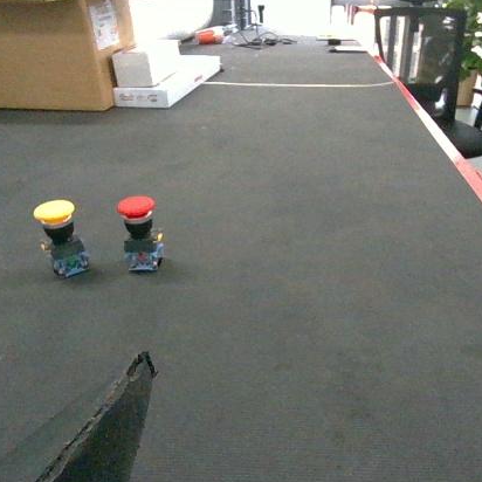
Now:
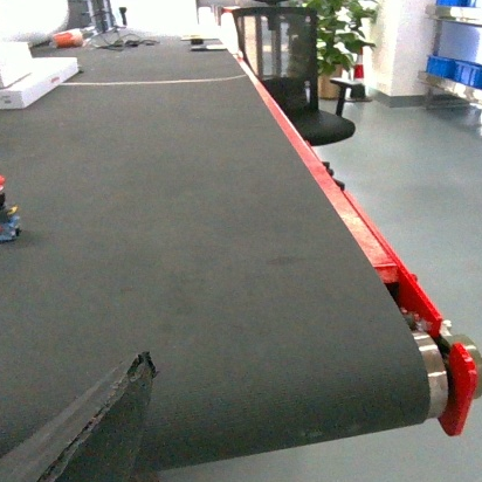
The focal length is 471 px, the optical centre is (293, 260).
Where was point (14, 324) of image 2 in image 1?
[153, 397]
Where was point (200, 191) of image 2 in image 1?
[359, 227]
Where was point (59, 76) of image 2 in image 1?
[202, 75]
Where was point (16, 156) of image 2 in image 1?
[160, 162]
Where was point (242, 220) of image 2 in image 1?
[416, 276]
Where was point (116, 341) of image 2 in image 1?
[275, 450]
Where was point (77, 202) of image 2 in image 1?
[222, 228]
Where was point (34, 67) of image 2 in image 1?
[180, 65]
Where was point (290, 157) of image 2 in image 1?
[462, 190]
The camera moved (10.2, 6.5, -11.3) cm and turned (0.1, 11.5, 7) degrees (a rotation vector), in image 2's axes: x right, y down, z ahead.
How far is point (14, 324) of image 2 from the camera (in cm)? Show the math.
Match in image 1: (153, 397)
Lens distortion: small
With the camera's turn undone = (153, 397) rotated by (-0.1, -11.5, -7) degrees = (62, 433)
Parallax in y = 433 - 324 = 109 px
Pixels from centre = 433 - 260 = 173 px
Depth = (focal length * move down - pixels from centre * move ahead) / parallax = (471 * 6.5 - 173 * (-11.3)) / 109 = (3061.5 - (-1954.9)) / 109 = 5016.4 / 109 = 46.0 cm
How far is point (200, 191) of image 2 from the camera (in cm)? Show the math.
Match in image 1: (359, 227)
Lens distortion: small
With the camera's turn undone = (359, 227) rotated by (-0.1, -11.5, -7) degrees = (260, 226)
Parallax in x = 260 - 200 = 60 px
Pixels from centre = 260 - 293 = -33 px
Depth = (focal length * move right - pixels from centre * move ahead) / parallax = (471 * 10.2 - (-33) * (-11.3)) / 60 = (4804.2 - 372.9) / 60 = 4431.3 / 60 = 73.9 cm
